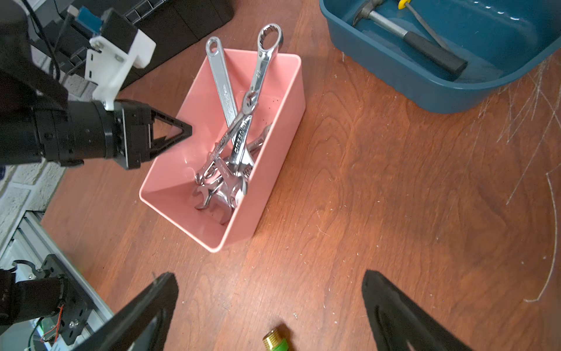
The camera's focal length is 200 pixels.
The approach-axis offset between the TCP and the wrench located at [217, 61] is 10.0 in.
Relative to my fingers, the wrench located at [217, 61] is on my left.
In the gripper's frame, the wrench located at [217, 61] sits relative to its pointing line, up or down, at 3.8 in up.
